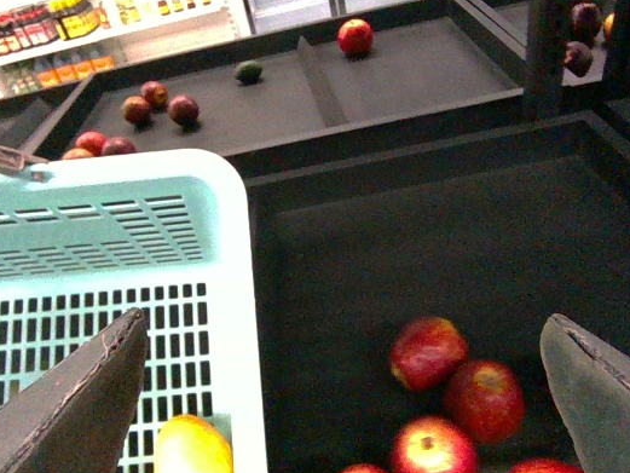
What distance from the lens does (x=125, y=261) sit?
443 millimetres

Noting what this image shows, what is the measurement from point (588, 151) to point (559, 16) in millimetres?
229

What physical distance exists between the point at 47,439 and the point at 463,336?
565 millimetres

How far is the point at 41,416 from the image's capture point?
6.8cm

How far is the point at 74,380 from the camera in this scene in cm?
7.5

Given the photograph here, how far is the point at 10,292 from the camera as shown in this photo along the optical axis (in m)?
0.454

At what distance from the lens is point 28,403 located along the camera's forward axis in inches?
2.78

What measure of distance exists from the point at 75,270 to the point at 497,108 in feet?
2.380

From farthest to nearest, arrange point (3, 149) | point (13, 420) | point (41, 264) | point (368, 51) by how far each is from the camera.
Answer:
point (368, 51) → point (41, 264) → point (3, 149) → point (13, 420)

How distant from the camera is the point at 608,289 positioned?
0.618 m

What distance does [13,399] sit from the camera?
0.072 meters

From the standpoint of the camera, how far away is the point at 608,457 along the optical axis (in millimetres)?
84

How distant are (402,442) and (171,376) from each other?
0.724 feet

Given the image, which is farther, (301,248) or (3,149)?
(301,248)

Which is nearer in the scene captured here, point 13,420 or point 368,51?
point 13,420

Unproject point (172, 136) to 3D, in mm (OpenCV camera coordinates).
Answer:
(-293, -206, 973)

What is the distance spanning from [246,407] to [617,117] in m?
0.811

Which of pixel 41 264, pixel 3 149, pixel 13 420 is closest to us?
pixel 13 420

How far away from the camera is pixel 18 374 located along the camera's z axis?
43.1 cm

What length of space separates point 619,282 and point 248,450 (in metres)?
0.563

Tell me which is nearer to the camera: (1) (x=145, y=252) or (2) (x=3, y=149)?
(2) (x=3, y=149)

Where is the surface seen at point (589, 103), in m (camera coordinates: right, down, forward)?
(0.489, -0.237, 0.855)

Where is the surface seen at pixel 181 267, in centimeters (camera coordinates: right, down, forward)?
(-13.2, 3.1, 47.5)
